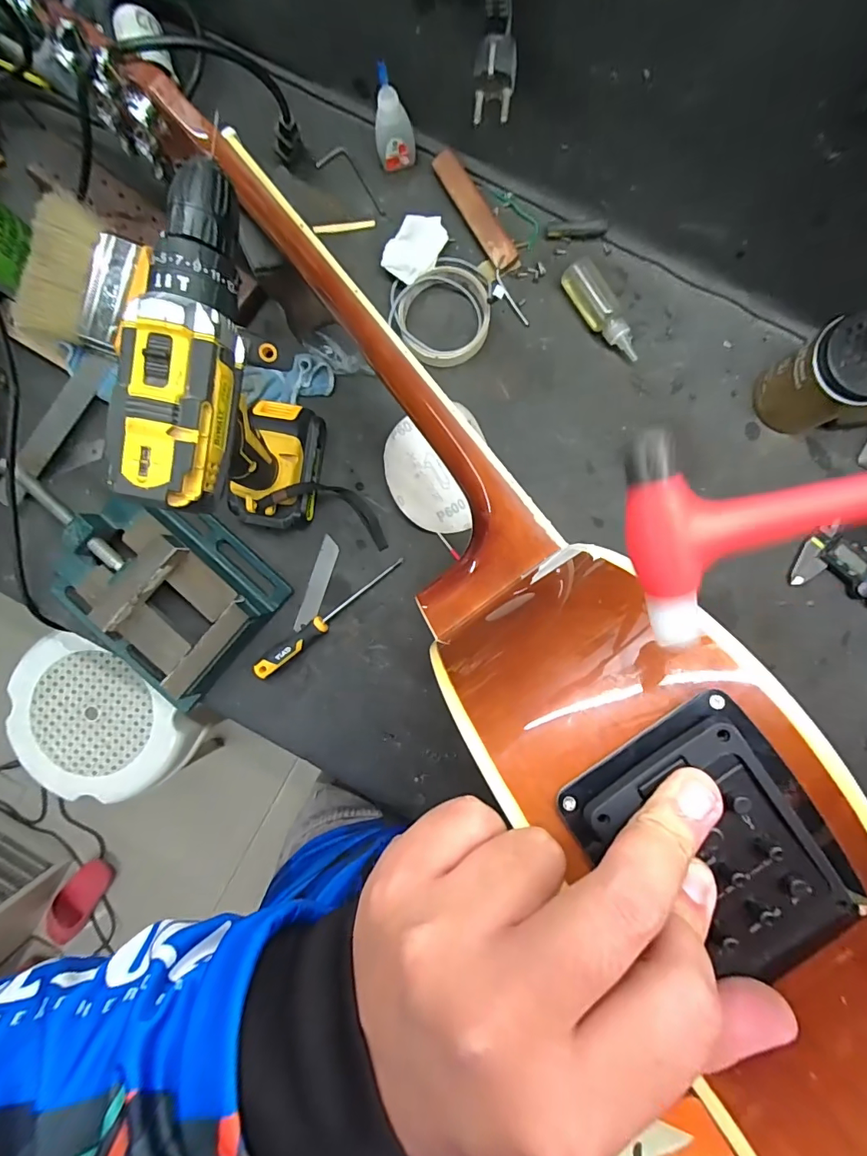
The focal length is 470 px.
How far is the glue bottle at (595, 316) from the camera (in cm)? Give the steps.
Edges: (570, 264), (634, 362)
Real span parallel to the image plane ≈ 10.8 cm
Apparent span = √((634 - 570)² + (362 - 264)²) = 117 px
Distance from the camera = focal length × real span / apparent span = 470 × 10.8 / 117 = 43.4 cm
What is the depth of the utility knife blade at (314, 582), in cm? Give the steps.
Edges: (331, 537), (298, 630)
Real span parallel to the image plane ≈ 9.8 cm
Apparent span = √((331 - 298)² + (630 - 537)²) = 99 px
Distance from the camera = focal length × real span / apparent span = 470 × 9.8 / 99 = 46.5 cm
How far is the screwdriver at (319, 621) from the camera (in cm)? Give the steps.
Edges: (255, 676), (402, 562)
Real span parallel to the image plane ≈ 17.9 cm
Apparent span = √((402 - 255)² + (676 - 562)²) = 186 px
Distance from the camera = focal length × real span / apparent span = 470 × 17.9 / 186 = 45.2 cm
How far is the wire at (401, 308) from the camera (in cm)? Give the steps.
Edges: (442, 257), (442, 368)
Real span parallel to the image plane ≈ 10.4 cm
Apparent span = 368 - 257 = 111 px
Distance from the camera = focal length × real span / apparent span = 470 × 10.4 / 111 = 44.0 cm
